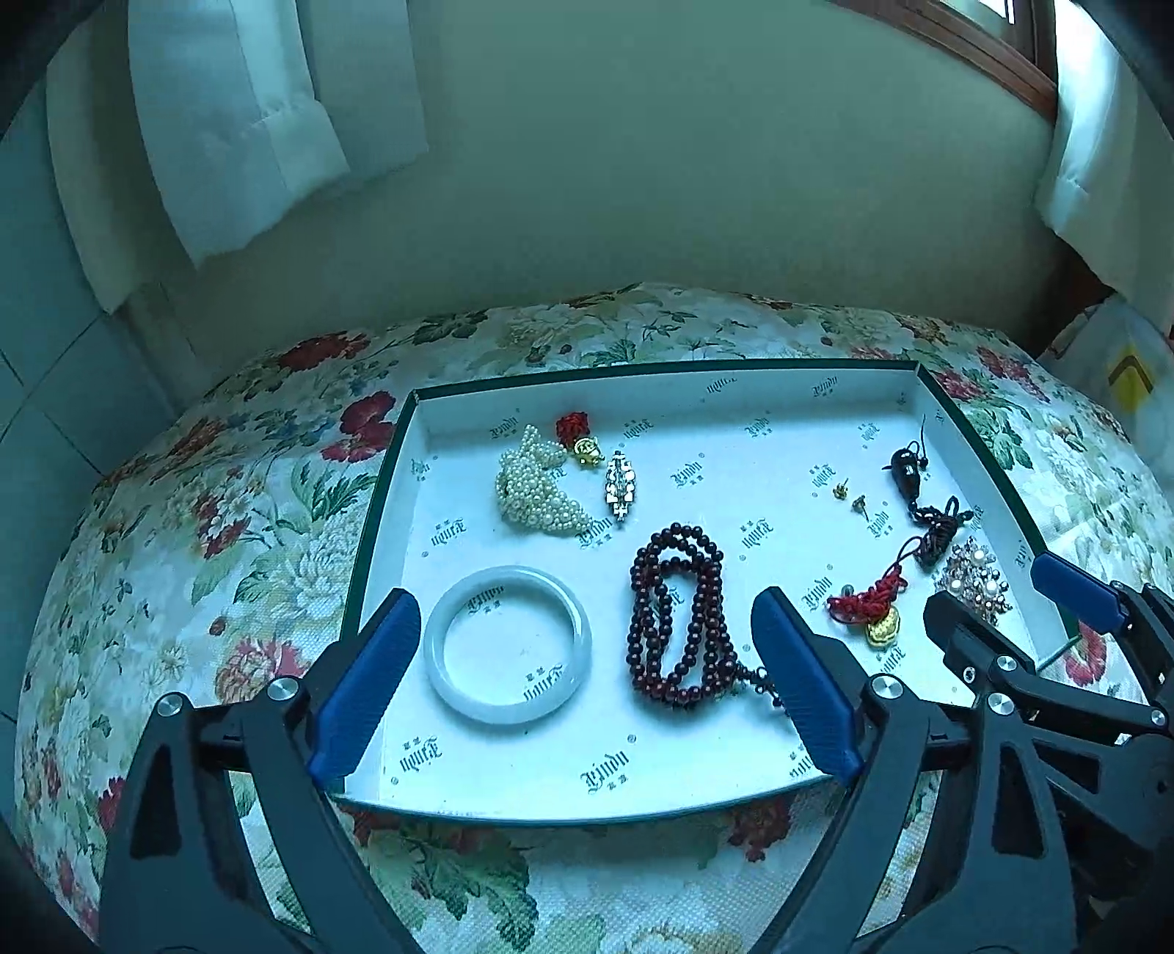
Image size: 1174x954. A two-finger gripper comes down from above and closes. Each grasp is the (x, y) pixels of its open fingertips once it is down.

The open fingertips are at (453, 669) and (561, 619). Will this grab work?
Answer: No

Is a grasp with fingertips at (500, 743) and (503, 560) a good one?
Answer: Yes

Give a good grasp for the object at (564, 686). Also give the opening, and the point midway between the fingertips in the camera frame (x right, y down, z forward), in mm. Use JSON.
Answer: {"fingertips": [[415, 696], [597, 590]], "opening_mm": 90, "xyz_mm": [-32, 70, 174]}

